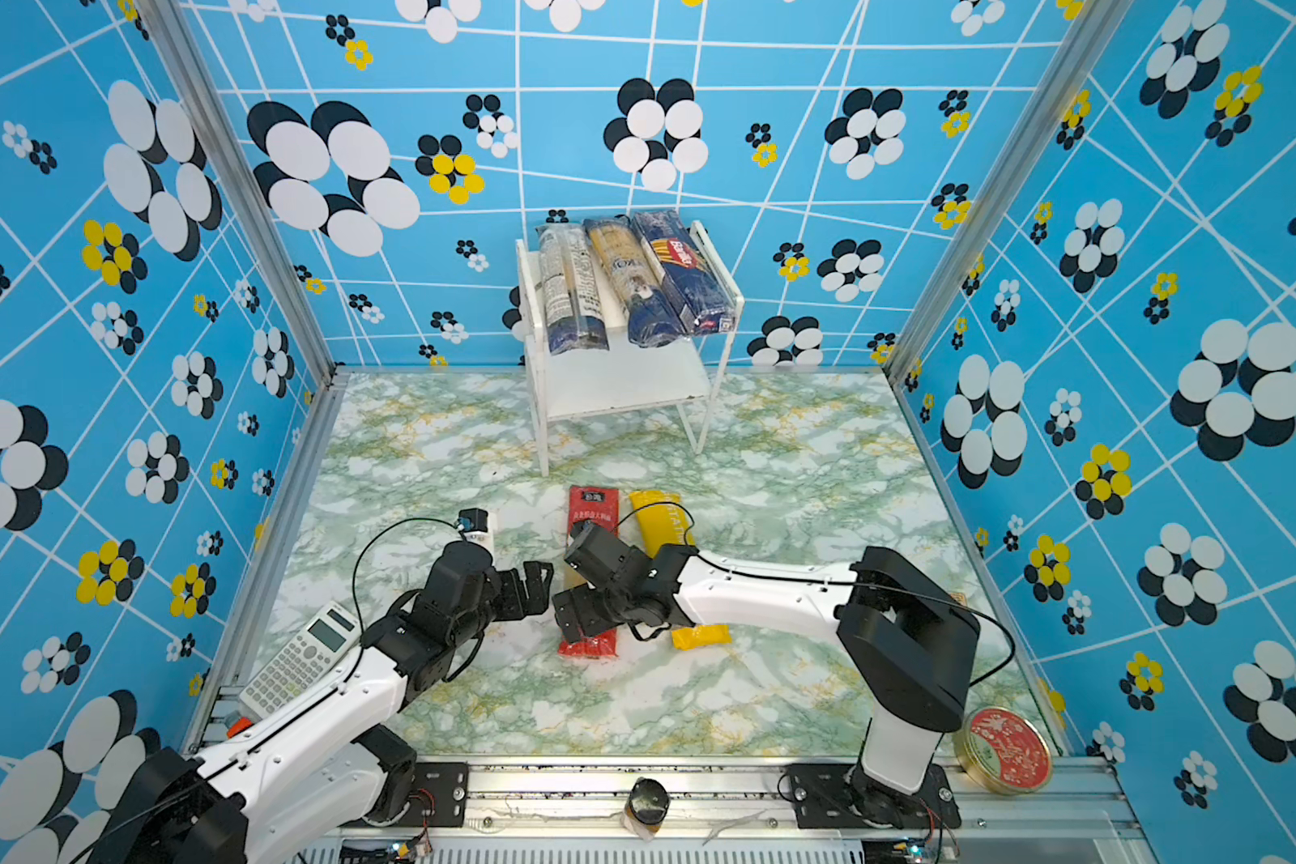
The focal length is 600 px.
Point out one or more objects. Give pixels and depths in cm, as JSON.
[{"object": "blue Barilla spaghetti box", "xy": [684, 265], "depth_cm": 83.1}]
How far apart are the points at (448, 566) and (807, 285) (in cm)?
85.0
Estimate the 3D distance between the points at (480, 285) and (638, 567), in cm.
62.2
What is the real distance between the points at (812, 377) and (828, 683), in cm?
60.7
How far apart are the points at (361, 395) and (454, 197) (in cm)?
44.1
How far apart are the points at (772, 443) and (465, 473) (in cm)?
56.7
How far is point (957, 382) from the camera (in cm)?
107.6
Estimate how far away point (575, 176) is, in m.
0.959
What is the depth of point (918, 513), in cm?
101.5
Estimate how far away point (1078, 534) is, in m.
0.820
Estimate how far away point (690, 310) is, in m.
0.795
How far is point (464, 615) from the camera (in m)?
0.657
